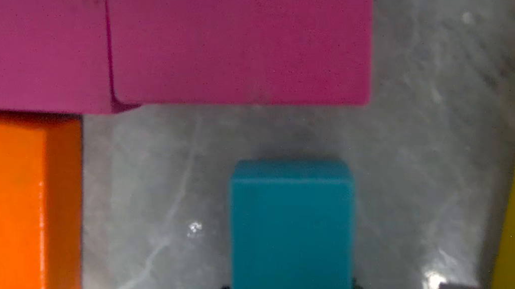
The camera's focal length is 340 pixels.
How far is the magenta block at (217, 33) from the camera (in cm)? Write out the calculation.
Real span ≈ 5.9 cm
Edge pixels: (111, 33), (371, 33)
Span in the image = 371 - 111 = 260 px
Distance from the camera = focal length * real span / span in the image = 340 * 5.9 / 260 = 7.7 cm
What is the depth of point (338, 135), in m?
0.090
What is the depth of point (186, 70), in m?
0.078
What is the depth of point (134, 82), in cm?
8.0
